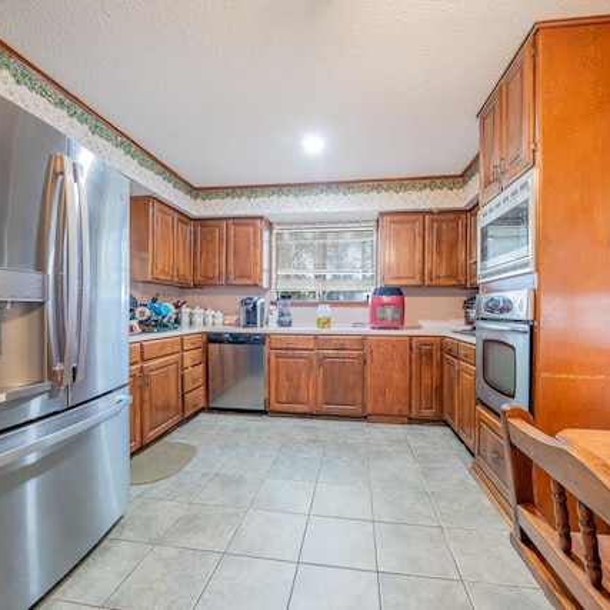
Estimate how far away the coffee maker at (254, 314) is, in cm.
361.2
